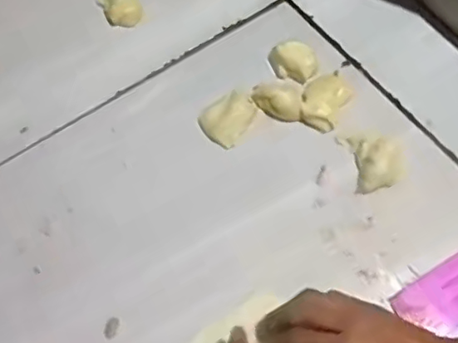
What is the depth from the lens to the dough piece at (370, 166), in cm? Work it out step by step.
Opposite edges: (337, 142), (398, 143)
True size parallel to the image plane ~ 5.7 cm
Apparent size = sqrt((398 - 337)**2 + (143 - 142)**2) = 61 px
Focal length ~ 580 px
Depth = focal length * true size / apparent size = 580 * 5.7 / 61 = 54.2 cm
